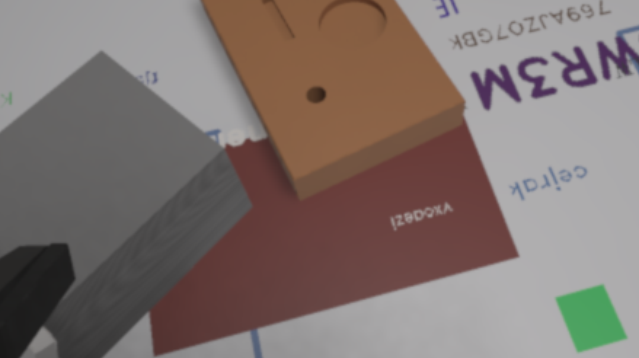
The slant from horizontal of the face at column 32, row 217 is 0 deg.
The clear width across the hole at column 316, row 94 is 0.3 inches.
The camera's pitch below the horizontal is 63 deg.
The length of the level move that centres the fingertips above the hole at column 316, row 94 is 4.0 inches.
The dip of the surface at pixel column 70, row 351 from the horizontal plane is 90 deg.
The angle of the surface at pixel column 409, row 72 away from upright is 90 deg.
